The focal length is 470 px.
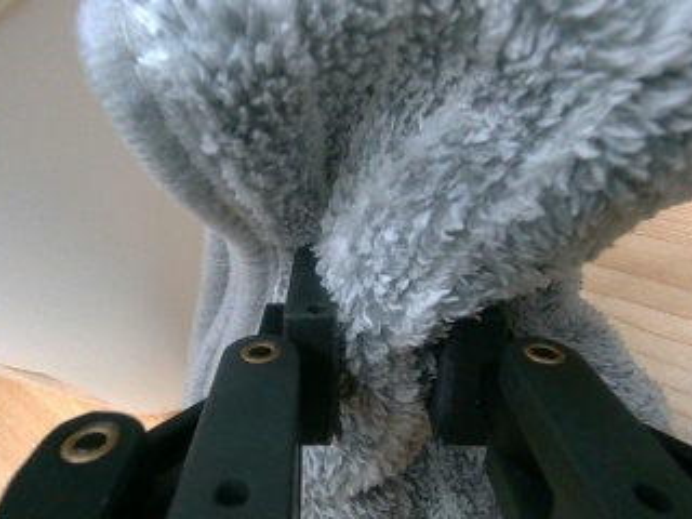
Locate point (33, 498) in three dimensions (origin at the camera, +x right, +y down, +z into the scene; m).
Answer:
(-0.033, 0.026, 0.049)

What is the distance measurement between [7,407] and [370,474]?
0.220 meters

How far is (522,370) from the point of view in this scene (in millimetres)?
69

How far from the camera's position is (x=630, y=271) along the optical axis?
18.2cm

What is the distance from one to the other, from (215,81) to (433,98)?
0.032 metres

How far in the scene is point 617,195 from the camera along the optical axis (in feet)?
0.202

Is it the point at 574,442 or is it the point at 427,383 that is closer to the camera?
the point at 574,442

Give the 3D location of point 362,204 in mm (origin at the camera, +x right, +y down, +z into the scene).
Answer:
(3, -9, 78)

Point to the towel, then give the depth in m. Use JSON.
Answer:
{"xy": [474, 139], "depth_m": 0.067}

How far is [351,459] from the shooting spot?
0.286ft

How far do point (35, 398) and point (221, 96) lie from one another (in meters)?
0.224

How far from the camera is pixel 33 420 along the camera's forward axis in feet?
0.703

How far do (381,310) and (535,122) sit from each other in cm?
3.6

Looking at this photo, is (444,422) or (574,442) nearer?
(574,442)

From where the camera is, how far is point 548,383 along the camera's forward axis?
0.219 ft

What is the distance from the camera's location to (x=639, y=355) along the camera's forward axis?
16.4cm

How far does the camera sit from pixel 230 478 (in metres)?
0.050
